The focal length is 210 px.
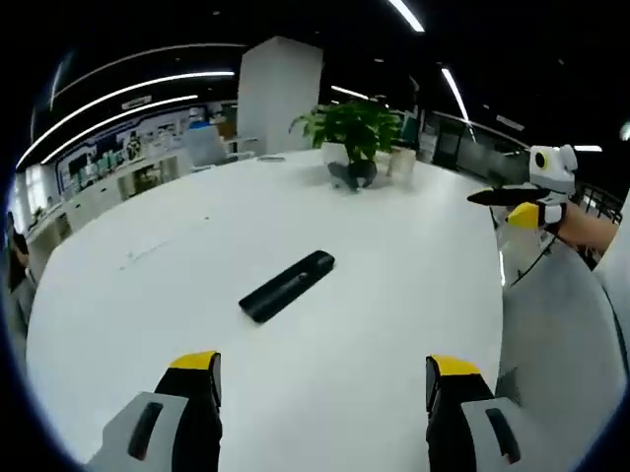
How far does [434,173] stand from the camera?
1.051 metres

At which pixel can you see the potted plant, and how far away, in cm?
(352,127), 59.3 cm

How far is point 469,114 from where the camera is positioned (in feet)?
10.391

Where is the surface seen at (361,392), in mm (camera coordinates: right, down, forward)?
(42, 146, 151)

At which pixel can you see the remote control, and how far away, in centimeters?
[287, 286], 26.3 centimeters

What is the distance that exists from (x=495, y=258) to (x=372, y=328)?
14.64 inches

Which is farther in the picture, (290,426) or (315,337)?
(315,337)

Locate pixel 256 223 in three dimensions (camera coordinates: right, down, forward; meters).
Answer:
(-0.120, -0.027, 0.421)

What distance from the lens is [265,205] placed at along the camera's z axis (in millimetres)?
499

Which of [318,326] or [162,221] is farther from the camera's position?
[162,221]

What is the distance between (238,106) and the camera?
2.761 metres

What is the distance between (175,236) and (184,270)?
0.448 feet

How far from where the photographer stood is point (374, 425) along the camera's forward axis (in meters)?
0.121

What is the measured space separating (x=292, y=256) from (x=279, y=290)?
8.4 cm

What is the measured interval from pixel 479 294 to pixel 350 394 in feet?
0.876

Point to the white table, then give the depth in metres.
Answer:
(394, 295), 0.262 metres

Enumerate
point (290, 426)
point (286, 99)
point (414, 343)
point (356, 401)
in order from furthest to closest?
point (286, 99), point (414, 343), point (356, 401), point (290, 426)

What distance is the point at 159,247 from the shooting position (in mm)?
338

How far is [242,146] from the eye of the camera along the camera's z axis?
105.99 inches

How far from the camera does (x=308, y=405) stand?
0.141 m
